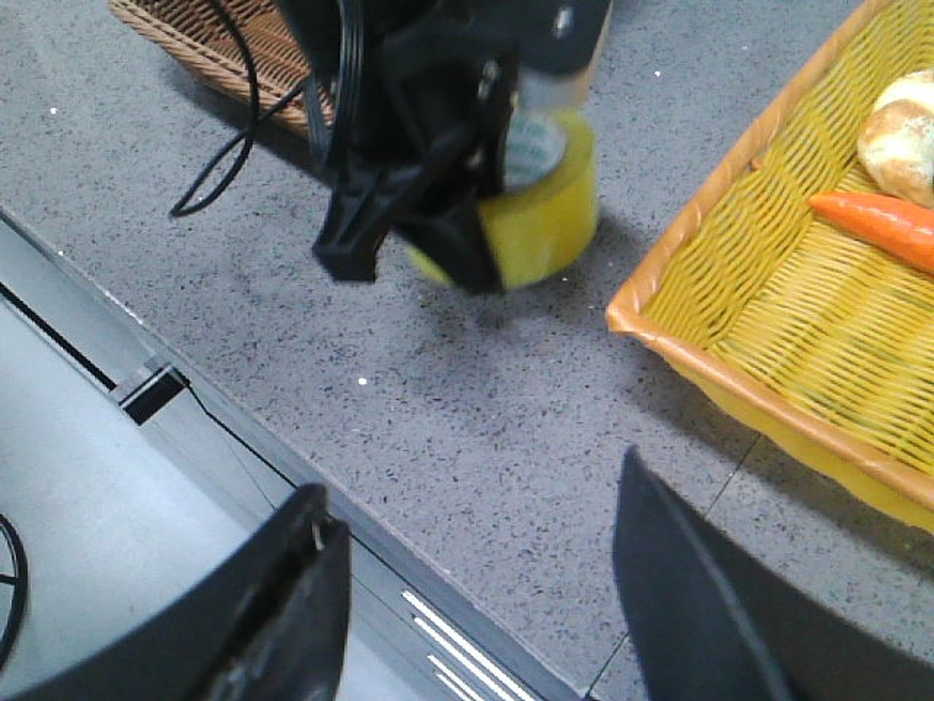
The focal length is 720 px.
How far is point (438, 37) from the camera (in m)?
0.25
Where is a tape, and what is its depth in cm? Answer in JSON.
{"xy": [540, 225], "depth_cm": 34.0}
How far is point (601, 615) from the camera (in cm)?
30.9
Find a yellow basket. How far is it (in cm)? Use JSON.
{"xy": [803, 329], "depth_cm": 37.2}
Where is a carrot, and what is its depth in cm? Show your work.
Location: (896, 225)
Edges: (868, 241), (890, 197)
Size in the image = √((890 - 868)² + (241 - 197)²) = 49 px
Actual size ≈ 2.6 cm
Distance from the camera = focal length × actual size / size in the image = 720 × 2.6 / 49 = 38.2 cm
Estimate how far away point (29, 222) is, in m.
0.46
